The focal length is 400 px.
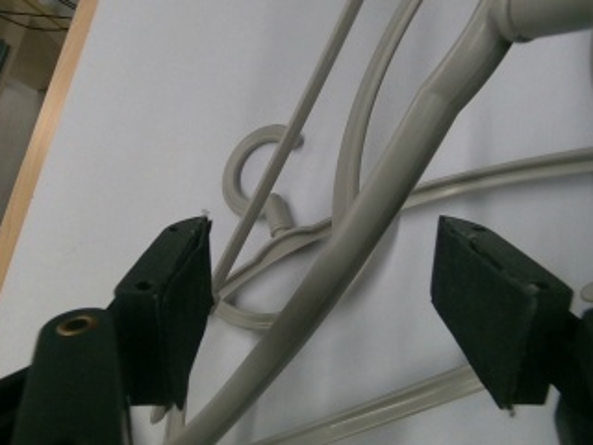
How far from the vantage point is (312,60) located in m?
0.270

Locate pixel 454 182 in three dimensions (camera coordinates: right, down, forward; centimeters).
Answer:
(7.5, -1.9, 19.4)

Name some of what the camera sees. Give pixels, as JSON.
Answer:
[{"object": "thicker hanger bar", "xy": [406, 158]}]

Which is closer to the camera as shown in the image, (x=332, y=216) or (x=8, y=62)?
(x=332, y=216)

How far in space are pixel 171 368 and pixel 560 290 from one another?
0.226ft

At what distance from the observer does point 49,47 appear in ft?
5.006

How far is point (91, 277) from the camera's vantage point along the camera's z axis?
31.5 centimetres

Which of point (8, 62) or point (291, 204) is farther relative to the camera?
point (8, 62)

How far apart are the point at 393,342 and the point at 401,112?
12.4cm

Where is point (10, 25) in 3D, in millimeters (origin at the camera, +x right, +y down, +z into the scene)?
(-956, -659, 1298)

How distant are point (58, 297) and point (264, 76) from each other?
0.247 meters

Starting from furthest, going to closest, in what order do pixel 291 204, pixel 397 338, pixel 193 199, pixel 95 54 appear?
pixel 95 54, pixel 193 199, pixel 291 204, pixel 397 338

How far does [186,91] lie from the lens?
32.6 centimetres

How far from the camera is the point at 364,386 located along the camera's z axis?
0.195 metres

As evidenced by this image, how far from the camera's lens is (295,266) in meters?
0.231

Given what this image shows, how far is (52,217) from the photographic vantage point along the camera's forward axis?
1.205 ft

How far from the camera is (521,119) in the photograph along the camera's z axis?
19.5cm

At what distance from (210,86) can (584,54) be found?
0.238m
